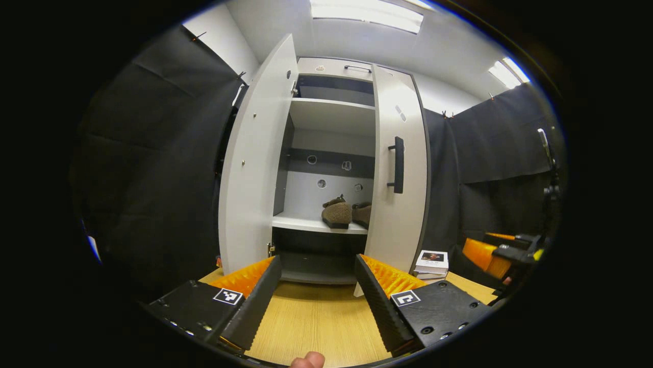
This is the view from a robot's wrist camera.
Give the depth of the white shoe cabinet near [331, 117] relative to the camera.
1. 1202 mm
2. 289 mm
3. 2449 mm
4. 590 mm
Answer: 4.
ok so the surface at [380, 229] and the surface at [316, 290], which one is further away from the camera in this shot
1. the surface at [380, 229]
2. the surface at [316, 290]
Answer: 2.
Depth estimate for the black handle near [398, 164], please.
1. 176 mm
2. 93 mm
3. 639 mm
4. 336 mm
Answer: 4.
